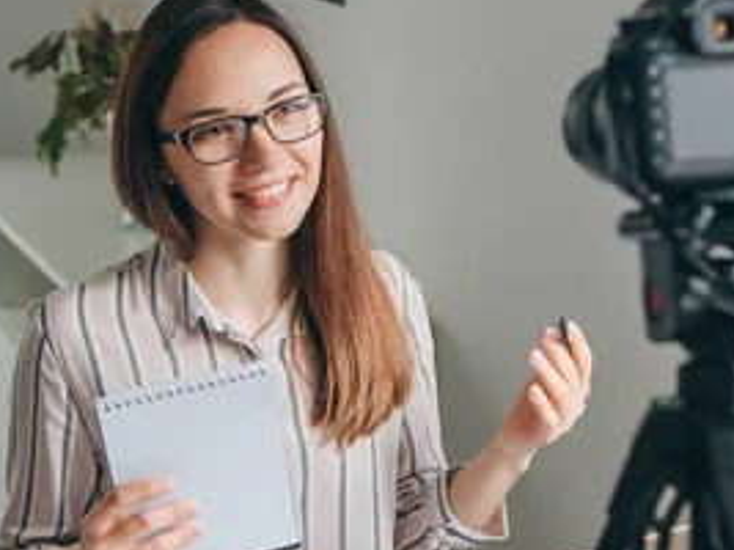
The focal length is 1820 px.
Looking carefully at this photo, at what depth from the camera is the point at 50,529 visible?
1.62 meters

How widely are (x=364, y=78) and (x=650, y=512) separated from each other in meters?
1.64

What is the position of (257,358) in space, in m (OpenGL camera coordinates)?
(-0.10, -0.08, -1.68)

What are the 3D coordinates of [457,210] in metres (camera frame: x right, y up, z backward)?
(0.12, 0.08, -2.33)

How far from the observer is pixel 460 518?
1.69 meters

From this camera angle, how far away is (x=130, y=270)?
1.70 m

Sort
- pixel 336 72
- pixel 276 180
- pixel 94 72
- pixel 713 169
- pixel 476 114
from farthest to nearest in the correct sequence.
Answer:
pixel 94 72
pixel 336 72
pixel 476 114
pixel 276 180
pixel 713 169

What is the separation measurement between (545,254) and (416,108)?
16.1 inches

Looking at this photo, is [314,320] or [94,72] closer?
[314,320]

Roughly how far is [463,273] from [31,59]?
1378mm

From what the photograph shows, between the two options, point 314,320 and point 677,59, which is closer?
point 677,59

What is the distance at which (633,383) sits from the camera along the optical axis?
1890 millimetres

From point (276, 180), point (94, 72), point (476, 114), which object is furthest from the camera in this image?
point (94, 72)

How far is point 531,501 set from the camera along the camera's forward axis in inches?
86.6

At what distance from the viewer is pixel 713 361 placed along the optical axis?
98 cm

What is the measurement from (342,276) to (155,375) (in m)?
0.19

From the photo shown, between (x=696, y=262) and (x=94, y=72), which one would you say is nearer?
(x=696, y=262)

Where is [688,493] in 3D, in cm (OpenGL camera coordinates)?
(18, -12, -100)

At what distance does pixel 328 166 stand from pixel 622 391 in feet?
1.51

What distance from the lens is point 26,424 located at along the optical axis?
64.6 inches

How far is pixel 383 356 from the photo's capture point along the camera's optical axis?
1.67 meters

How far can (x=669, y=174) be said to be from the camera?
921 millimetres

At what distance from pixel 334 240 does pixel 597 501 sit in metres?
0.53
